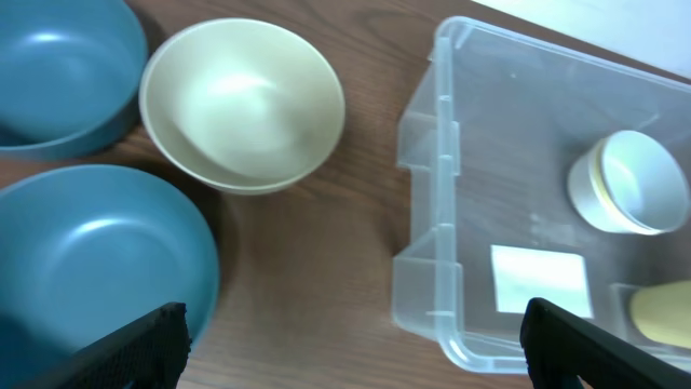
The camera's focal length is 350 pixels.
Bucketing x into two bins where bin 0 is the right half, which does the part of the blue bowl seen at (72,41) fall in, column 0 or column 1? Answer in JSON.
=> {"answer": "column 1"}
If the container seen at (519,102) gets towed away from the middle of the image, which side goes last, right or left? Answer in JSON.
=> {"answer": "left"}
